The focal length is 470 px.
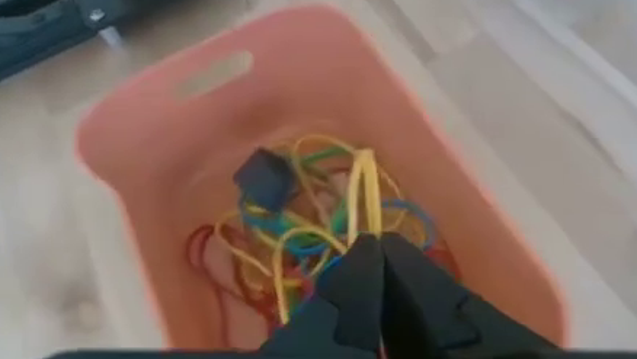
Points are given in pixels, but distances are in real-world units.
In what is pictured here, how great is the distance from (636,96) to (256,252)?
0.234m

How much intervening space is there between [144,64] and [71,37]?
65mm

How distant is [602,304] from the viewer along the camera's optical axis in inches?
8.68

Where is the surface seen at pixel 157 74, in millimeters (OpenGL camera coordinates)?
(-76, 50, -226)

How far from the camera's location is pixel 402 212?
0.789 ft

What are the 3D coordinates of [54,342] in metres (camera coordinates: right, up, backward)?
(-0.141, -0.087, -0.251)

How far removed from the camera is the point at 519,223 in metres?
0.245

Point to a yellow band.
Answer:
(367, 188)

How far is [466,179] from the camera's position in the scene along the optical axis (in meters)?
0.182

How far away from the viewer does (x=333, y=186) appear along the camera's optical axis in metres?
0.264

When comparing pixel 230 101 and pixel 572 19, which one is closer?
pixel 230 101

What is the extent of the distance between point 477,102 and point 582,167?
6.9 cm

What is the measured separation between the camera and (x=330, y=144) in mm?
272

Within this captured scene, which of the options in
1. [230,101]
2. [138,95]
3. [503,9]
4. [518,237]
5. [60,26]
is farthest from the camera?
[60,26]

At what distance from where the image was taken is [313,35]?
237 mm

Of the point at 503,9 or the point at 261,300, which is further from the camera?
the point at 503,9

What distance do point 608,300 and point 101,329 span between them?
10.15 inches

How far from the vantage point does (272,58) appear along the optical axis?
245 millimetres
